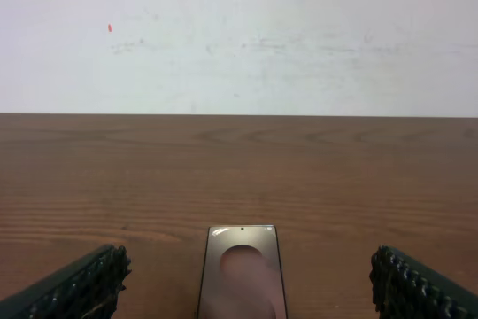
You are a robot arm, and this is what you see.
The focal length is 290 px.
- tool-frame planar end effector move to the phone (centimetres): left 0.6, then down 15.7
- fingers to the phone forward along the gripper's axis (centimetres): 11.5
